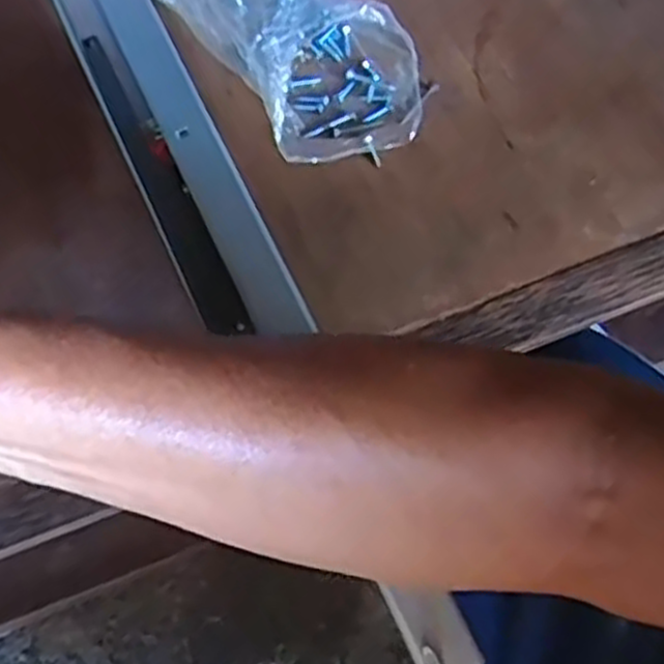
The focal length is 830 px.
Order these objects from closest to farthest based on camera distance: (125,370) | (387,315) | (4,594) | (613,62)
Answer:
(125,370) → (387,315) → (613,62) → (4,594)

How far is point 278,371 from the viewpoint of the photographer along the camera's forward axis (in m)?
0.27

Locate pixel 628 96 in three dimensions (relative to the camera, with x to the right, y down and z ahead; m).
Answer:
(0.167, -0.133, 0.465)

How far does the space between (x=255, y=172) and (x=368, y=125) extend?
0.07 metres

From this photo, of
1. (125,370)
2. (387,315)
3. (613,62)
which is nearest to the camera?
(125,370)

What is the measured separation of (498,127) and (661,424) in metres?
0.24

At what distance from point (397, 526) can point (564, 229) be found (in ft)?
0.74

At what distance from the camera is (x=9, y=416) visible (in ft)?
0.83

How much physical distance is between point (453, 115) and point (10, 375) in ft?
1.00

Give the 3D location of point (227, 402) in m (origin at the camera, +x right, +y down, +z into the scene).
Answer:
(-0.033, 0.022, 0.264)

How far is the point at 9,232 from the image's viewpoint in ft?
1.47

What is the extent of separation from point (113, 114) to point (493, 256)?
8.87 inches

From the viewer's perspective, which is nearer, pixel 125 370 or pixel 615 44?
pixel 125 370

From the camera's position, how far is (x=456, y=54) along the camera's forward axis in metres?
0.48

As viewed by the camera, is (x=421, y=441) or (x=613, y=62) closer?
(x=421, y=441)

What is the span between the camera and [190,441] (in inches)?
10.37

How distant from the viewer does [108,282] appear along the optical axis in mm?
430

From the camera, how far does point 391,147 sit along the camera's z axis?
0.46 meters

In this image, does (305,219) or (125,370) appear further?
(305,219)

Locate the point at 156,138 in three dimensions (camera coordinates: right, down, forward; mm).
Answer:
(-95, -105, 443)

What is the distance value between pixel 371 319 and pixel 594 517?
0.18 metres

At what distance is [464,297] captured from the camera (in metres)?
0.43

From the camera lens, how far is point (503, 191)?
449mm
